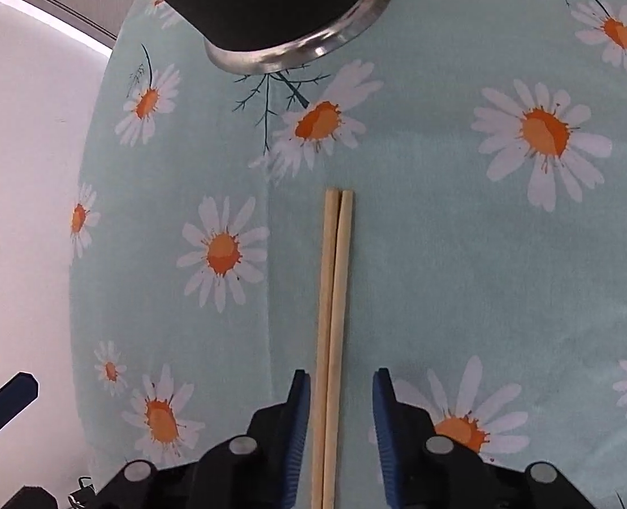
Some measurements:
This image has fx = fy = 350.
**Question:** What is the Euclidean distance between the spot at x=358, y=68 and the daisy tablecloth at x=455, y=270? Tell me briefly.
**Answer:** distance from the spot at x=358, y=68 to the daisy tablecloth at x=455, y=270 is roughly 10.4 cm

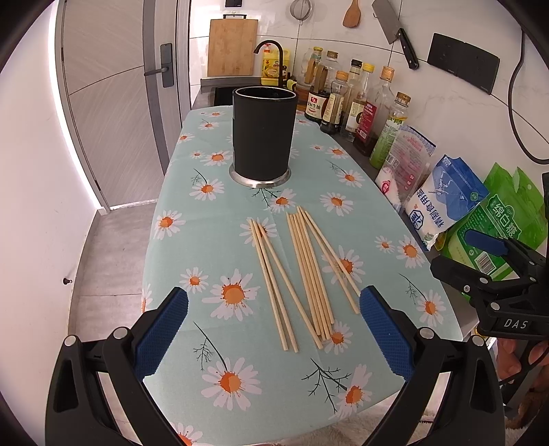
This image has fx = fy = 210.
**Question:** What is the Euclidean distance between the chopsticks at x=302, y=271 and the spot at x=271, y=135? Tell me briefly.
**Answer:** distance from the chopsticks at x=302, y=271 to the spot at x=271, y=135 is roughly 21.0 cm

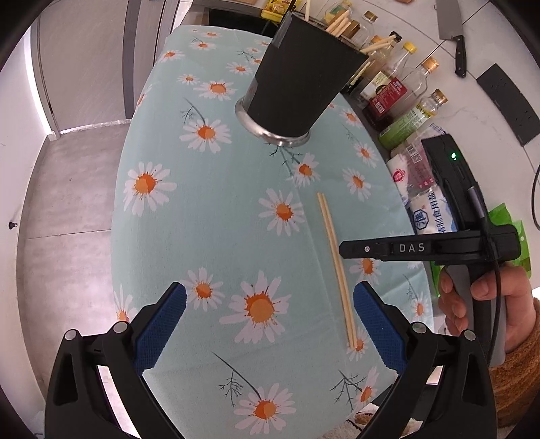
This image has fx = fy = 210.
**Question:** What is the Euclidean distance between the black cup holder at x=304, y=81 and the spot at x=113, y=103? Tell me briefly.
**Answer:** distance from the black cup holder at x=304, y=81 to the spot at x=113, y=103 is roughly 140.4 cm

